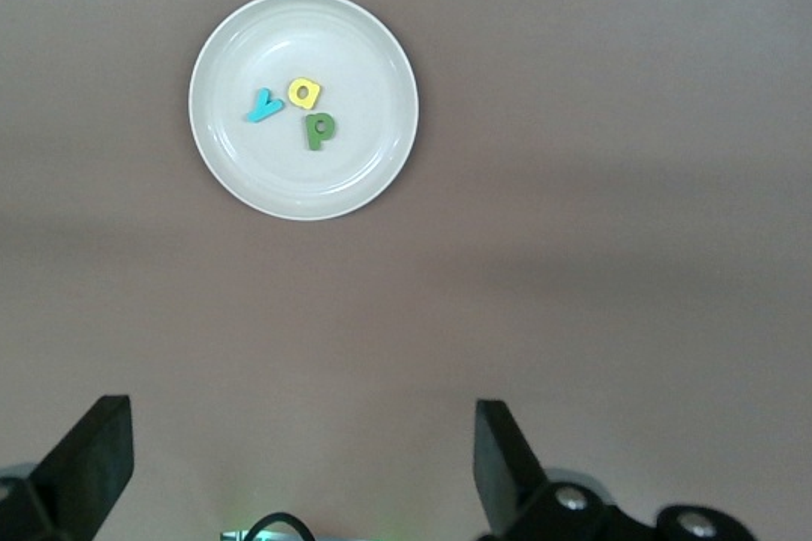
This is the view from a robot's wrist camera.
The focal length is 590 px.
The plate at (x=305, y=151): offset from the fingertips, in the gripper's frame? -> left by 1.0in, up by 2.4in, forward by 14.9in
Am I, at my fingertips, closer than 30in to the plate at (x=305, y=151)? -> yes
